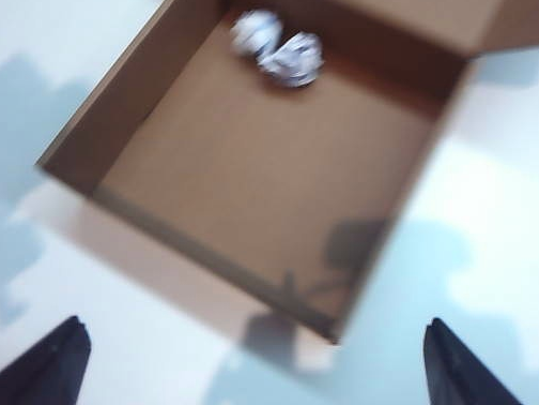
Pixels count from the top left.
Question: If the hand keeps moving straight where it points, how far until the fingertips are level with the box located at <277, 160>? Tell me briefly.
Answer: Approximately 22.7 cm.

